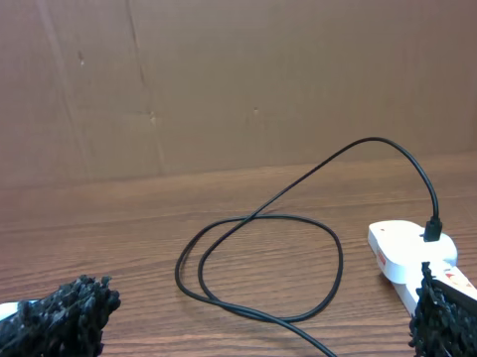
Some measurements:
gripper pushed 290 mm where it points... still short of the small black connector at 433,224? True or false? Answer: false
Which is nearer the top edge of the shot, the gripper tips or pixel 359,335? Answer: The gripper tips are closer to the top edge than pixel 359,335.
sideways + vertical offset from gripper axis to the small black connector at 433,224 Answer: It's 0.157 m right and 0.094 m down in the gripper's frame.
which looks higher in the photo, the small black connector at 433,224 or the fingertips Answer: The small black connector at 433,224 is higher in the photo.
